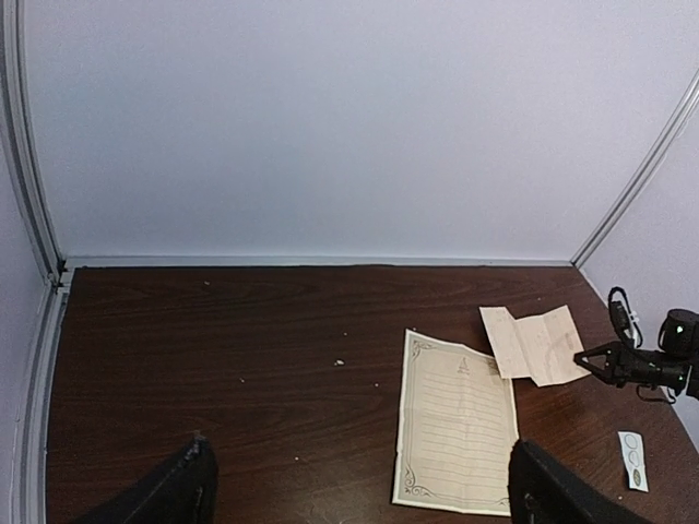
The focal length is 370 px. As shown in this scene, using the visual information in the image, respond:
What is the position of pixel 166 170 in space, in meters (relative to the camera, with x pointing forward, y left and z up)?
(0.413, 0.245, 0.131)

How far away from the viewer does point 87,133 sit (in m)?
0.336

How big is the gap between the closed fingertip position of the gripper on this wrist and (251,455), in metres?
0.307

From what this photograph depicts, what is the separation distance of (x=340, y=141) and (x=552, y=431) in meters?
0.526

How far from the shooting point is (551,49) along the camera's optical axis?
442 millimetres

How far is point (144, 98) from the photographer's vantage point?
1.111ft

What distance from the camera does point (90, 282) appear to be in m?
0.416

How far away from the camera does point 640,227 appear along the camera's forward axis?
0.753 metres

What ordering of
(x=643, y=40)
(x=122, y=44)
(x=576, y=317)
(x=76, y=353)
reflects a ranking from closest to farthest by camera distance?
(x=122, y=44) < (x=76, y=353) < (x=643, y=40) < (x=576, y=317)

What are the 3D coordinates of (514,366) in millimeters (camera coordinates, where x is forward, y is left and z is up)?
(534, -246, -146)

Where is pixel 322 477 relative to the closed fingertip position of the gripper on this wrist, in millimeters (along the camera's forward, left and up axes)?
(256, 40, -164)

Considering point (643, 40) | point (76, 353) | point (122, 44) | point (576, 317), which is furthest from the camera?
point (576, 317)

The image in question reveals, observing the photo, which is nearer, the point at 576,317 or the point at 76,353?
the point at 76,353

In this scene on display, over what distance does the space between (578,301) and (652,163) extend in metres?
0.411

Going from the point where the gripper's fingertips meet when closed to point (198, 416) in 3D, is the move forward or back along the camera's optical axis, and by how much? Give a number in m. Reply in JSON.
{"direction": "forward", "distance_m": 0.259}

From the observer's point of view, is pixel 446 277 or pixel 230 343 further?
pixel 446 277

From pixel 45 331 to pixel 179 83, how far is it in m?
0.345

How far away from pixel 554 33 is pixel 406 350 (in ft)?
1.742

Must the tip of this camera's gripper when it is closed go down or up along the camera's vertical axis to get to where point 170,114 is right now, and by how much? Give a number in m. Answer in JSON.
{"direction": "up", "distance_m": 0.239}

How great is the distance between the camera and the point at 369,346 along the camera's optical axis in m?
0.496

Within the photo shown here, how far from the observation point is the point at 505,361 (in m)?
0.535

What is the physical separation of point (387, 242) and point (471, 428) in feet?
1.111

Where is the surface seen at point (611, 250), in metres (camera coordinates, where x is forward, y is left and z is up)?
(0.837, -0.681, 0.062)

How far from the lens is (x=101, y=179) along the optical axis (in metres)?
0.382

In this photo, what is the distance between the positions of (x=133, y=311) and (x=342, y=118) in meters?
0.367

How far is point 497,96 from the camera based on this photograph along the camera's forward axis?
48.4 centimetres

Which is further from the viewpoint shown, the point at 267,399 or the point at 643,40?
the point at 643,40
